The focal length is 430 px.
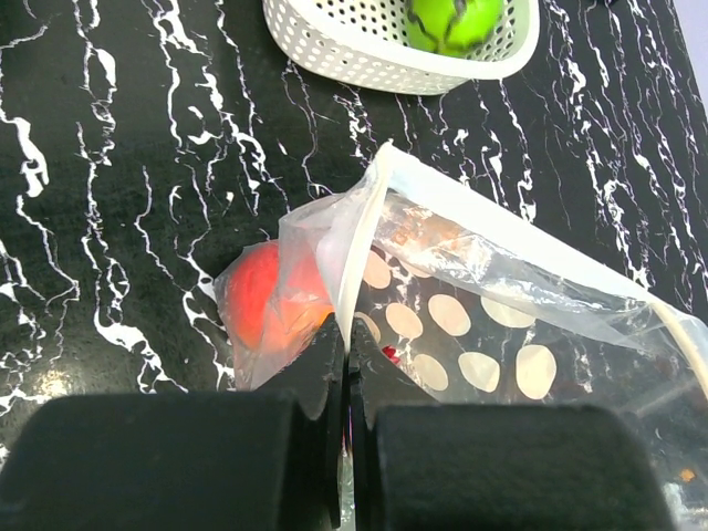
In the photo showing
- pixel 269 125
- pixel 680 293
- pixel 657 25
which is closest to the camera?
pixel 269 125

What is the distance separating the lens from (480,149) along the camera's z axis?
432 mm

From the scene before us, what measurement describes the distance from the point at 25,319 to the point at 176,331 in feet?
0.286

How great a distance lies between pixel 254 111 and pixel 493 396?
27.6 centimetres

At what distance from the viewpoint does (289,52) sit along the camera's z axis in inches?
13.43

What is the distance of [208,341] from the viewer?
0.304 metres

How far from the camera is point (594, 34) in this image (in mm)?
538

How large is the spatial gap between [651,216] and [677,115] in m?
0.173

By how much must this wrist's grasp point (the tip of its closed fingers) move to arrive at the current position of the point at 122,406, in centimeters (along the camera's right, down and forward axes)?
(-1.7, -0.8, -11.5)

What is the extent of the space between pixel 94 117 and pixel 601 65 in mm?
564

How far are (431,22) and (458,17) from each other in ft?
0.078

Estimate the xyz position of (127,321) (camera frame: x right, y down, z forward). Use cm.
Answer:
(-15.1, 3.4, 28.5)

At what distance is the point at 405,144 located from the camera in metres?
0.396

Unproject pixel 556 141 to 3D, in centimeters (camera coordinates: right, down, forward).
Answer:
(22.6, -14.5, 48.2)

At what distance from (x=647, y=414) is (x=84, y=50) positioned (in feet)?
1.628

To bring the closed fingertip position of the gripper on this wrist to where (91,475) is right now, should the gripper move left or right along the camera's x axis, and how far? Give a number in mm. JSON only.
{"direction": "left", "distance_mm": 17}

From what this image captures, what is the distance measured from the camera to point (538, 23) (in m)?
0.363

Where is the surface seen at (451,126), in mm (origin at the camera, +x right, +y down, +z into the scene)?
(94, -140, 421)

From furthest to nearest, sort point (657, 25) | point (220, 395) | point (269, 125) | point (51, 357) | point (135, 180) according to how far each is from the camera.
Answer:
point (657, 25), point (269, 125), point (135, 180), point (51, 357), point (220, 395)

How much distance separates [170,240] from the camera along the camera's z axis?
302mm

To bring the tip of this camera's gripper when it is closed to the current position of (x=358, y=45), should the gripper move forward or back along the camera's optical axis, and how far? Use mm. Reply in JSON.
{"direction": "forward", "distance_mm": 138}

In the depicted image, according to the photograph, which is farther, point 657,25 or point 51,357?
point 657,25

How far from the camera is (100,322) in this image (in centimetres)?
27.8

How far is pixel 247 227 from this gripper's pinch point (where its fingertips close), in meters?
0.201

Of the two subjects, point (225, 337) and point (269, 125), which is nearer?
point (225, 337)

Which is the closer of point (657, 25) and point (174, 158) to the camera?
point (174, 158)

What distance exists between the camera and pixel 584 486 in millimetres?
31
